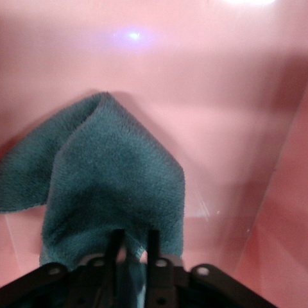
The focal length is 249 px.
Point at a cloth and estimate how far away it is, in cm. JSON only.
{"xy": [108, 173], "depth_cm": 14.9}
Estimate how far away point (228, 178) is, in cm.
19.5
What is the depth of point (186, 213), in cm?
21.2
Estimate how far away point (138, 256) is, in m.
0.152
